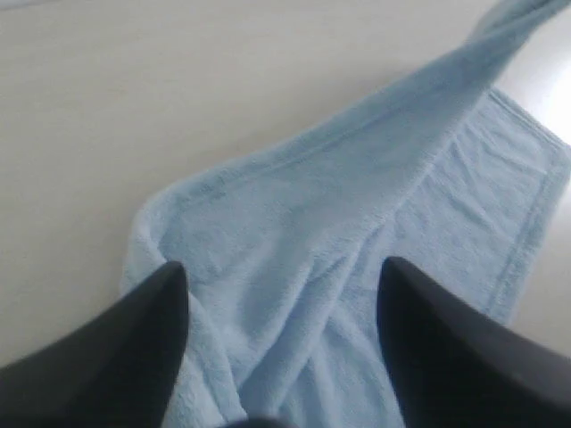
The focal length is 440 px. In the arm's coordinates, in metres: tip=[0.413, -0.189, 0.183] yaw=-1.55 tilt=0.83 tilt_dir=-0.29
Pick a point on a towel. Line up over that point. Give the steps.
Towel: at (434, 173)
Spot straight below the gripper: (192, 357)
Offset right in the picture ≈ 0.215 m
Offset up in the picture ≈ 0.170 m
Picture right, in the arm's axes = (cos(yaw), sin(yaw)) = (cos(-1.55), sin(-1.55)) = (0.021, -1.000)
Picture up, in the arm's axes = (-sin(yaw), cos(yaw)) = (1.000, 0.021)
Move = offset right × picture right + offset up × picture up = 0.215 × (0.021, -1.000) + 0.170 × (1.000, 0.021) = (0.175, -0.211) m
Target = tip + move = (0.413, -0.189) + (0.175, -0.211) = (0.588, -0.400) m
Distance to move = √(0.175² + (-0.211)²) = 0.274 m
Lined up to begin with (within 0.02 m)? 0.274 ≥ 0.02, so no
